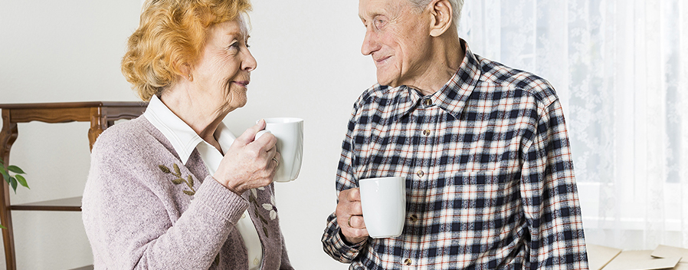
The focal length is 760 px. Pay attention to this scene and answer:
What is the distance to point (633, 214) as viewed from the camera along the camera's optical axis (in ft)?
9.14

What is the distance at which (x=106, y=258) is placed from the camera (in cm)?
106

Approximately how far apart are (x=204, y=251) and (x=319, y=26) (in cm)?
225

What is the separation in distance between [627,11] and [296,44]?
128 cm

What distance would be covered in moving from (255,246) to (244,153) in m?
0.23

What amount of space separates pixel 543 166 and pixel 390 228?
1.04 feet

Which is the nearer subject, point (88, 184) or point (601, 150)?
point (88, 184)

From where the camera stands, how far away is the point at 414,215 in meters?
1.30

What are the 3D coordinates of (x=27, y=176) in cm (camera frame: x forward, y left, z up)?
(291, 125, -16)

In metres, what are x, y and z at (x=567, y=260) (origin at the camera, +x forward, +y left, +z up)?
(1.25, -0.36, -0.20)

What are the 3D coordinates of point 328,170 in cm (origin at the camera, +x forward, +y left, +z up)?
(316, 7, -15)

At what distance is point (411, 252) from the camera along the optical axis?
50.6 inches

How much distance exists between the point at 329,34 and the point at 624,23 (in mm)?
1113

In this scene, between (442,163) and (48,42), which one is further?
(48,42)

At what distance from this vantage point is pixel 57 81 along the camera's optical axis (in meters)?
3.04

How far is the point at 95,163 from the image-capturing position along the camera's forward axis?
3.49ft

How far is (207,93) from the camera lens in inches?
46.9

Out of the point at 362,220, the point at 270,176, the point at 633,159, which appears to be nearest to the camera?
the point at 270,176

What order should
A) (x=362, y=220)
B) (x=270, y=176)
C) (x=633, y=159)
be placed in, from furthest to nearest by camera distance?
(x=633, y=159) > (x=362, y=220) > (x=270, y=176)

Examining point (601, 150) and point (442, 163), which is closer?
point (442, 163)

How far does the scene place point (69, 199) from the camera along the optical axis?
2.82m

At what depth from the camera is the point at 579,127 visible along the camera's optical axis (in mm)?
2814

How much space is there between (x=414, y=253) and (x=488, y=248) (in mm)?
121
